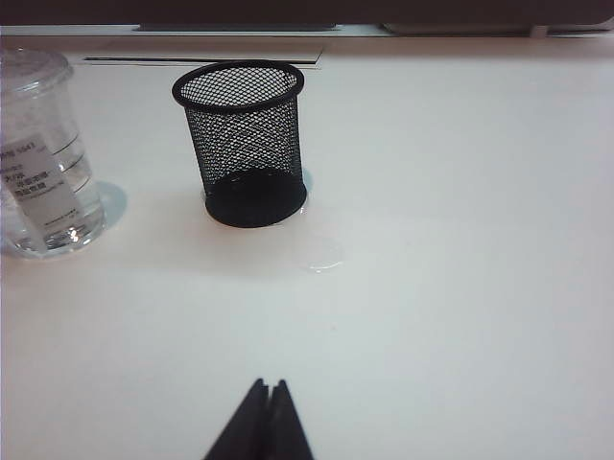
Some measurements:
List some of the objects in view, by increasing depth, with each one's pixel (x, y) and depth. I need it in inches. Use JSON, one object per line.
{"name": "black mesh pen holder", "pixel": [242, 116], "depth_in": 10.9}
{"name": "clear plastic cup", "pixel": [51, 205], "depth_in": 11.6}

